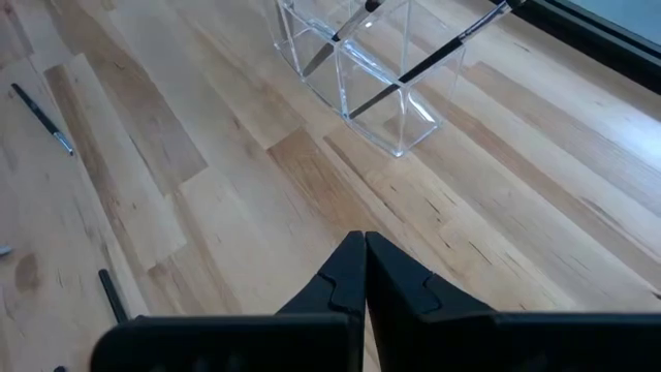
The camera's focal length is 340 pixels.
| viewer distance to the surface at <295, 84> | 31.2 cm |
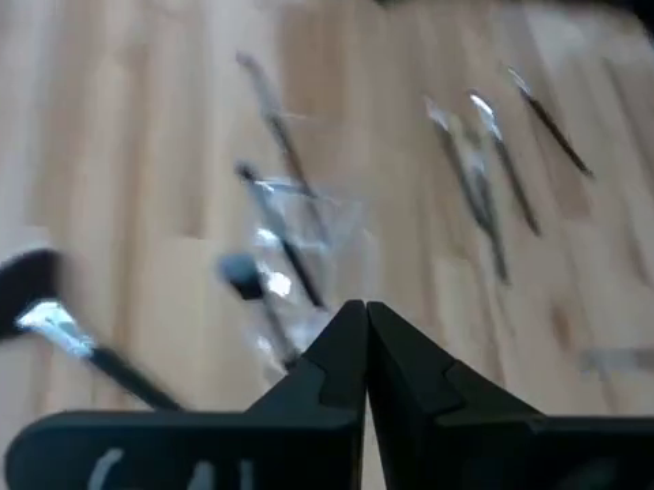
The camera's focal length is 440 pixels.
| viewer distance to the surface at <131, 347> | 27.8 cm |
